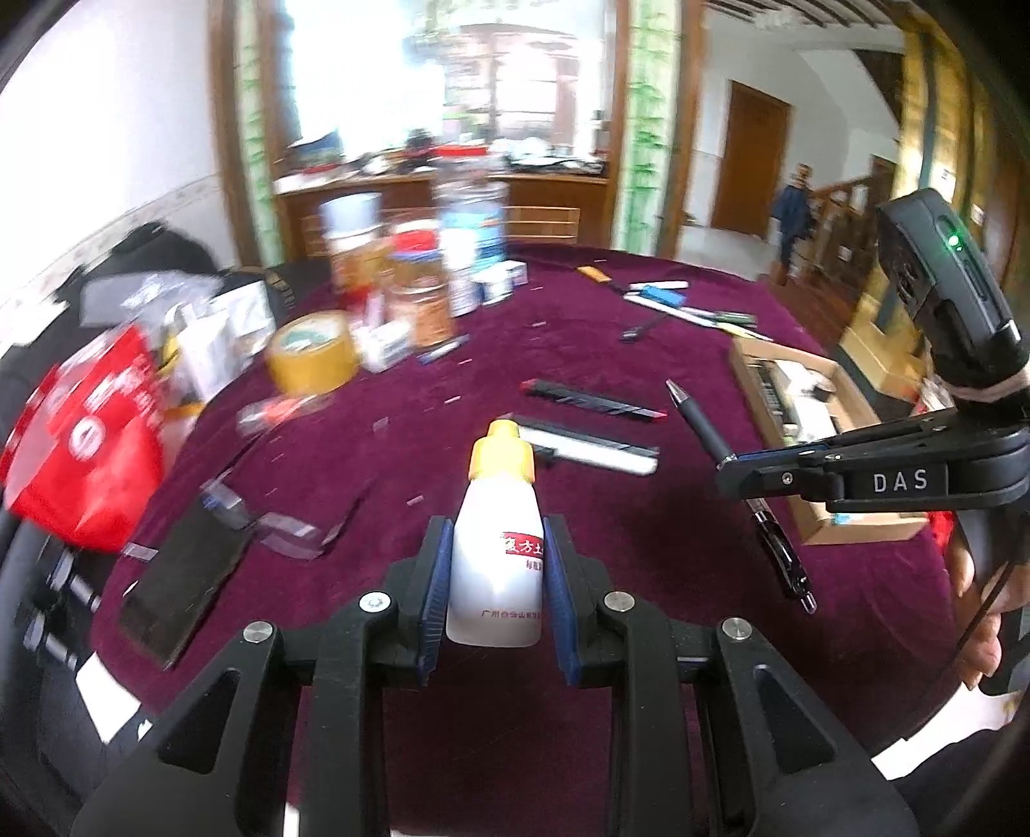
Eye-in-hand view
What depth does the camera see the white bottle at?
10 cm
Determine whether the white bottle is narrower than 4 cm. Answer yes or no.
yes
What's the distance between the white bottle located at (493, 568) and the maroon table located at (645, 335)?
49 cm
For this image, determine the depth of the maroon table.
52 cm
